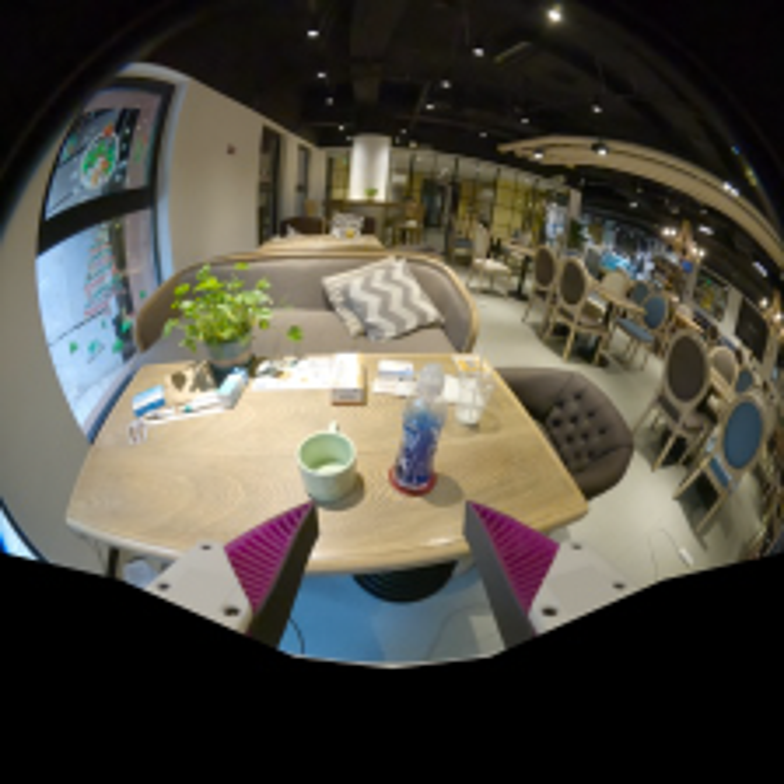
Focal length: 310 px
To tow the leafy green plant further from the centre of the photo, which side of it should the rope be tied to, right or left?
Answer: left
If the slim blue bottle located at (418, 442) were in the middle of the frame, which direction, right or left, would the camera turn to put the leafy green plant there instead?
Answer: left
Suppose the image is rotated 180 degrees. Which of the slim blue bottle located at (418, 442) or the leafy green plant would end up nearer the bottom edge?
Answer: the leafy green plant
